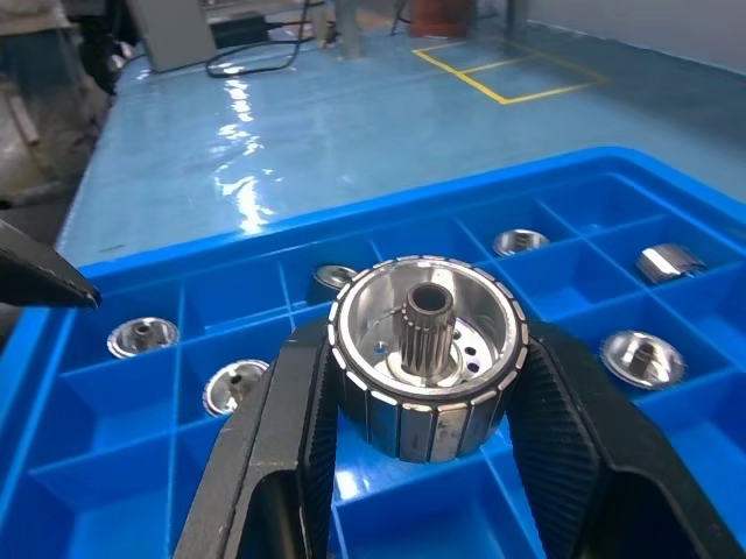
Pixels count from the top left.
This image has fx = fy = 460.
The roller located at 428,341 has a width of 0.034 m.
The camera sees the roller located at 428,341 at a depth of 0.078 m.
